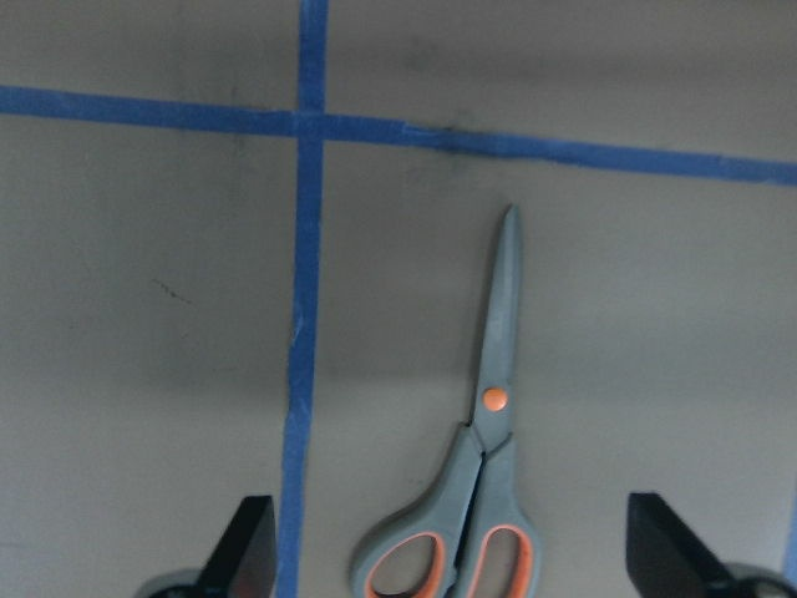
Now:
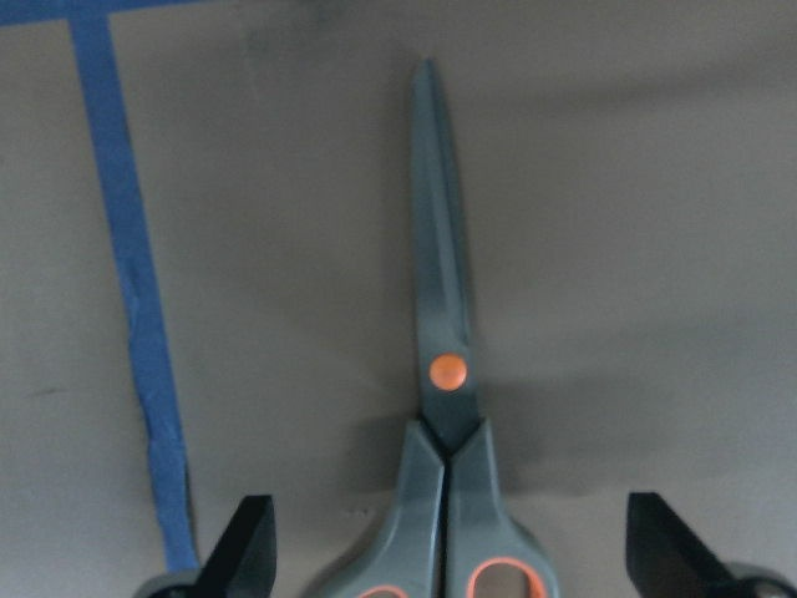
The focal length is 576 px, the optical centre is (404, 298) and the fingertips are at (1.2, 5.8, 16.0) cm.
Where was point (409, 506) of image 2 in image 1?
[453, 483]
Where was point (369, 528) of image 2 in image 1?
[422, 494]
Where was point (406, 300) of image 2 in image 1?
[475, 348]
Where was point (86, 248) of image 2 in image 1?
[278, 280]
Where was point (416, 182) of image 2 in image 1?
[497, 279]
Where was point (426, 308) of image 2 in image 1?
[487, 355]
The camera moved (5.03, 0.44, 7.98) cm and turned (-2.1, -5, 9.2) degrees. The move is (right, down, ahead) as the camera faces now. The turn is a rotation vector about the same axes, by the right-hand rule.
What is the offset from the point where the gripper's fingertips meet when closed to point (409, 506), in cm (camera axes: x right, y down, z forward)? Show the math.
In image 1: (453, 483)
Lens distortion: small
With the camera's turn undone = (453, 483) rotated by (2.1, 5, -9.2) degrees = (531, 448)
Shift in x = 531 - 409 = 122 px
Pixels from centre = 531 - 404 = 127 px
Depth = (focal length · move right - pixels from centre · move ahead) / shift = (576 · 5.03 - 127 · 7.98) / 122 = (2897.28 - 1013.46) / 122 = 1883.82 / 122 = 15.4 cm
Right of the camera = (x - centre x) · depth / focal length = (409 - 404) · 15.4 / 576 = 0.1 cm
Down from the camera = (y - centre y) · depth / focal length = (506 - 298) · 15.4 / 576 = 5.6 cm
Offset = (right, down, depth) - fingertips = (0.1, 5.6, 15.4) - (1.2, 5.8, 16.0) = (-1.1, -0.2, -0.6) cm
If I closed now, would that point be between the fingertips? yes
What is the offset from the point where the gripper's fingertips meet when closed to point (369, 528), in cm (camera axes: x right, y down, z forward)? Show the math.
In image 1: (422, 494)
Lens distortion: small
With the camera's turn undone = (422, 494) rotated by (2.1, 5, -9.2) degrees = (501, 463)
Shift in x = 501 - 369 = 132 px
Pixels from centre = 501 - 404 = 97 px
Depth = (focal length · move right - pixels from centre · move ahead) / shift = (576 · 5.03 - 97 · 7.98) / 132 = (2897.28 - 774.06) / 132 = 2123.22 / 132 = 16.1 cm
Right of the camera = (x - centre x) · depth / focal length = (369 - 404) · 16.1 / 576 = -1.0 cm
Down from the camera = (y - centre y) · depth / focal length = (528 - 298) · 16.1 / 576 = 6.4 cm
Offset = (right, down, depth) - fingertips = (-1.0, 6.4, 16.1) - (1.2, 5.8, 16.0) = (-2.2, 0.6, 0.1) cm
If I closed now, would that point be between the fingertips? maybe
